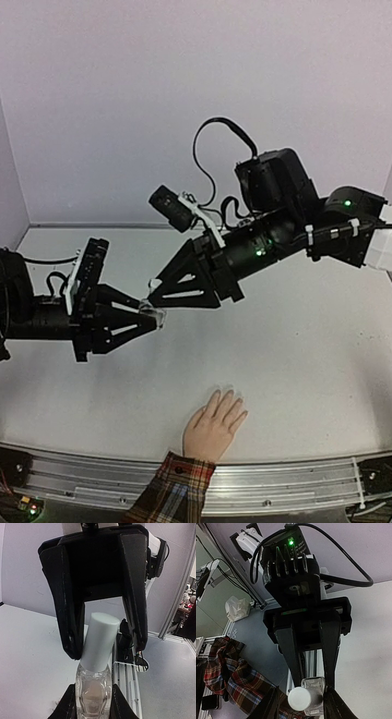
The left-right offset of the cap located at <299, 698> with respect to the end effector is 0.4 cm left.
